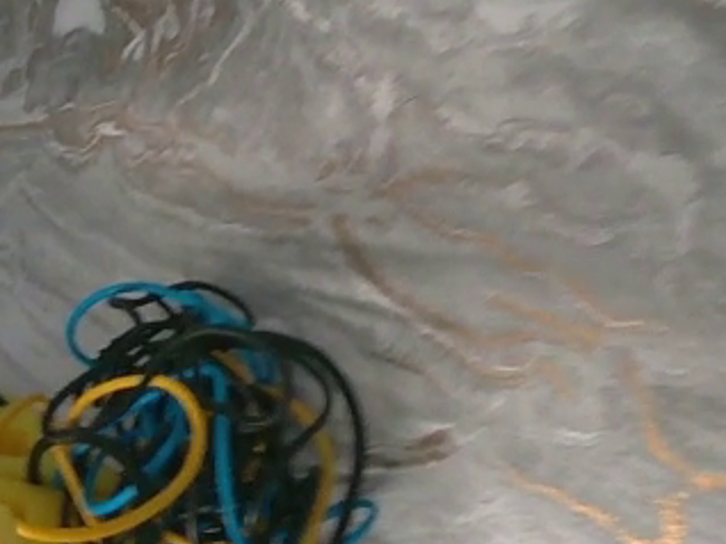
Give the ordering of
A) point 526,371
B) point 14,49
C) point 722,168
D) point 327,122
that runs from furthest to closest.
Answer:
point 14,49
point 327,122
point 526,371
point 722,168

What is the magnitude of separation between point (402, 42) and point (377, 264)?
4.6cm

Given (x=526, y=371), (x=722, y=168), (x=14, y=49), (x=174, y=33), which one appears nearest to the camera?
(x=722, y=168)

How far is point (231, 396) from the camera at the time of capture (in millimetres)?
173

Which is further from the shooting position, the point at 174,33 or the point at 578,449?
the point at 174,33

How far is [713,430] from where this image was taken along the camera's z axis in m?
0.146

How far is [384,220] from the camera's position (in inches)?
7.18

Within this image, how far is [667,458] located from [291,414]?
0.074m

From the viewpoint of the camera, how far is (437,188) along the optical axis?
0.175m

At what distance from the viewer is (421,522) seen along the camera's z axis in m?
0.178

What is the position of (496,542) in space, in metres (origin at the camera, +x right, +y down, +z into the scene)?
(0.025, 0.050, 0.169)

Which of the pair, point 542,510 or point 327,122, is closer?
point 542,510

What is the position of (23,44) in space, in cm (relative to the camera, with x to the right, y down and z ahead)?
(-9.7, -6.5, 25.1)

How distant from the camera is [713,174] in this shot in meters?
0.145

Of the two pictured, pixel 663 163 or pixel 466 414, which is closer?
pixel 663 163

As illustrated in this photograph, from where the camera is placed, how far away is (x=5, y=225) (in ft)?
0.838

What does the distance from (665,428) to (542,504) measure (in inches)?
1.08

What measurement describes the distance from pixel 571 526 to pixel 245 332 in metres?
0.070

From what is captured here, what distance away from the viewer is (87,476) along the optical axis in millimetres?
176

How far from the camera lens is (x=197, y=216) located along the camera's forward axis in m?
0.212

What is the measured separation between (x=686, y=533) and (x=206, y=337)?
0.093 m

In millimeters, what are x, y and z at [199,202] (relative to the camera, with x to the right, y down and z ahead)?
(-39, -17, 212)
